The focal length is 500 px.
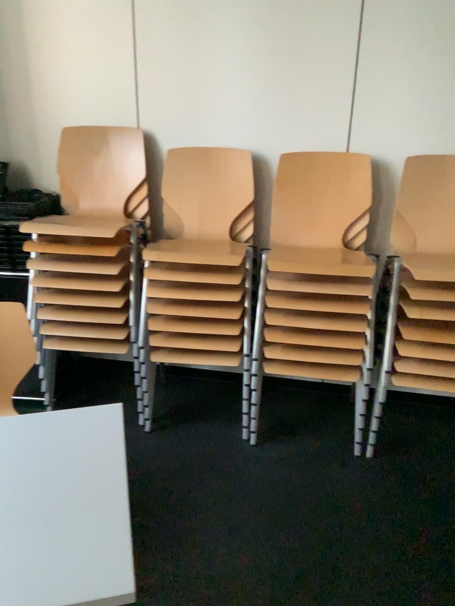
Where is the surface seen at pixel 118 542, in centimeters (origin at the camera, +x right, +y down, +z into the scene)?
(-21, 47, 97)

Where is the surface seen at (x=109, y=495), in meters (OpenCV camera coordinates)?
(-0.25, 0.43, 1.08)

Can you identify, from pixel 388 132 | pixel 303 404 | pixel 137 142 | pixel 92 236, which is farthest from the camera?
pixel 303 404

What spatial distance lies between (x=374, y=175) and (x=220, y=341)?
1.05 metres

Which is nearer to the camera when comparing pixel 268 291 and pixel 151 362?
pixel 268 291

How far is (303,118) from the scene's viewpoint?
7.57ft

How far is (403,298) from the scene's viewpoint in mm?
2178

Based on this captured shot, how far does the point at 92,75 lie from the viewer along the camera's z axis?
2.41 meters

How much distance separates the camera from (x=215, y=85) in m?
2.32

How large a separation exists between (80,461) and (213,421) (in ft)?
4.67

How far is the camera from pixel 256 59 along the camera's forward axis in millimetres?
2250

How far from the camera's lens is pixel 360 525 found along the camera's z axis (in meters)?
1.94

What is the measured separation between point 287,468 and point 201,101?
1.73 m

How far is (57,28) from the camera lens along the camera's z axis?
2369 millimetres

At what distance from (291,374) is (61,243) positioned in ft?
3.68

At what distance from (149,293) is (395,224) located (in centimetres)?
116

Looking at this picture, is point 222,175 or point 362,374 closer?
point 362,374

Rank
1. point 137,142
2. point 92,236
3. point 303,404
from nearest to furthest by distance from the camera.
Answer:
point 92,236
point 137,142
point 303,404

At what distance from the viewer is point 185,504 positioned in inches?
79.8

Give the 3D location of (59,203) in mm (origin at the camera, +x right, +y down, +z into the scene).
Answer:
(-850, -472, 2557)

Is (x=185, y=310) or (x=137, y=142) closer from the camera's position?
(x=185, y=310)

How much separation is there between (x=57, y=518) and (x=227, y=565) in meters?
0.95

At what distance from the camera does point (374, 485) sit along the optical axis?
214 centimetres
